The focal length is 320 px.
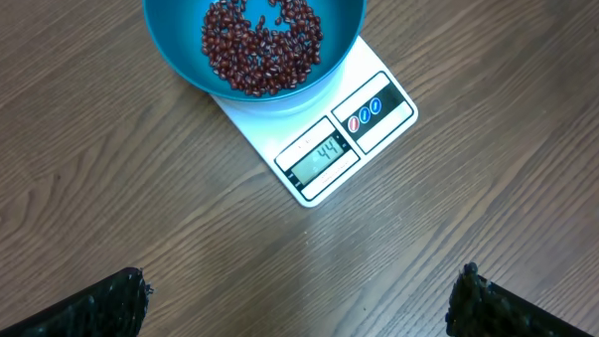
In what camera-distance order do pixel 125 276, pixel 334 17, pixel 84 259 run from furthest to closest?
pixel 84 259 > pixel 334 17 > pixel 125 276

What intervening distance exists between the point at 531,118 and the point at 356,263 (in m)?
0.245

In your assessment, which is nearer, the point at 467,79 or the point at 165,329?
the point at 165,329

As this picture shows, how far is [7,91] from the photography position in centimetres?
33.5

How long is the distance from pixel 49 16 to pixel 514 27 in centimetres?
50.1

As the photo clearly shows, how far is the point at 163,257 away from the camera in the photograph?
1.055 feet

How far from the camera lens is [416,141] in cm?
33.7

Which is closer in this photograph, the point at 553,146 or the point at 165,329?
the point at 165,329

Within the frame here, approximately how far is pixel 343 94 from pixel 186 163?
172 millimetres

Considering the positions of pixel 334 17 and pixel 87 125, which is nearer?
pixel 334 17

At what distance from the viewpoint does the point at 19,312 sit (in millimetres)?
314

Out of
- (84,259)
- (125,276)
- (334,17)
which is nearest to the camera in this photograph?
(125,276)

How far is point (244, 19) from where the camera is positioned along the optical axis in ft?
0.984

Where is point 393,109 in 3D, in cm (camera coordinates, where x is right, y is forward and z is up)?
(9.4, 32.2, 5.9)

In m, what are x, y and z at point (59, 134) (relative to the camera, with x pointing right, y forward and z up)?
(-0.246, 0.332, 0.035)

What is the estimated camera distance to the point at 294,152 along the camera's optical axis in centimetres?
31.2

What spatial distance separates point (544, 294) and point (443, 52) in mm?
275

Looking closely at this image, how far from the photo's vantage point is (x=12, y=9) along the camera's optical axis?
34.4cm

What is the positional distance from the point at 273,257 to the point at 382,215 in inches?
4.70

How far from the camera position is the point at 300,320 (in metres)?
0.319

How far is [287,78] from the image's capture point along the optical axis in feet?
0.969

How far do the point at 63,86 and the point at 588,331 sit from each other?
59.7cm

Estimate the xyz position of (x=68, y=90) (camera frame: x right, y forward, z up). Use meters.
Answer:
(-0.240, 0.336, 0.080)
